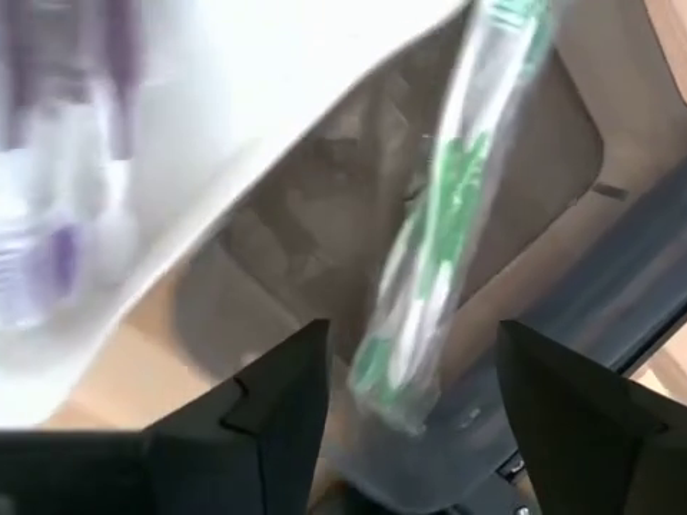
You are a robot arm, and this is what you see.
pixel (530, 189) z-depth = 9.1 inches
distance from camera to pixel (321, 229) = 8.4 inches
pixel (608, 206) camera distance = 9.5 inches
